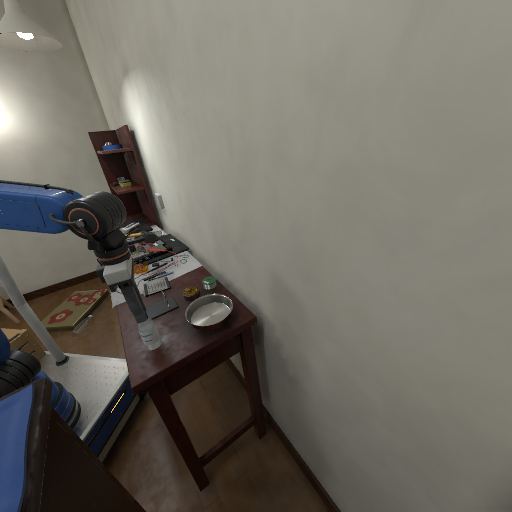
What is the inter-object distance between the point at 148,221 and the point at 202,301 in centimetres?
120.5

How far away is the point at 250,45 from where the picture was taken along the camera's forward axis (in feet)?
1.331

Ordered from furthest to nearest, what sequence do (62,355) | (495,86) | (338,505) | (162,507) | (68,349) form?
(68,349), (62,355), (162,507), (338,505), (495,86)

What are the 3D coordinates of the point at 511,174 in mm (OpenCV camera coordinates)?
(228, -73, 207)

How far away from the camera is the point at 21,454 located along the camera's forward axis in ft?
0.831

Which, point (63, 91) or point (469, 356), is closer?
point (469, 356)

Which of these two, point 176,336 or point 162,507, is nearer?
point 176,336

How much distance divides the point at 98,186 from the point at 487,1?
9.010 ft

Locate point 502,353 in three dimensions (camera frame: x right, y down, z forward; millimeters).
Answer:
(275, 109, 259)

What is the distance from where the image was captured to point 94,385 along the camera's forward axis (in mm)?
1084

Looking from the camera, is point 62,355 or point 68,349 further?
point 68,349

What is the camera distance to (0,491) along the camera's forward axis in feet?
0.749

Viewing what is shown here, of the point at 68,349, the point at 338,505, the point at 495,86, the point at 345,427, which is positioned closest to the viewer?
the point at 495,86

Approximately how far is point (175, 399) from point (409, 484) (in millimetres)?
1142

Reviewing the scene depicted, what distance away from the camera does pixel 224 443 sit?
3.035 ft

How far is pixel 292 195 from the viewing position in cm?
44.9

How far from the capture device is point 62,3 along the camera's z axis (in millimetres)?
1758

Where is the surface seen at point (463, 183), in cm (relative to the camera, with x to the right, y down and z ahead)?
(21.1, -7.4, 23.6)

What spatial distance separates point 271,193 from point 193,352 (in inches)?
18.65

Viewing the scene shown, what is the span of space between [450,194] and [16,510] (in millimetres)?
523

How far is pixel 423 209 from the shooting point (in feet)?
0.898

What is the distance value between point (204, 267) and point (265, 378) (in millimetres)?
566

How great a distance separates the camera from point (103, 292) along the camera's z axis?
2.149m
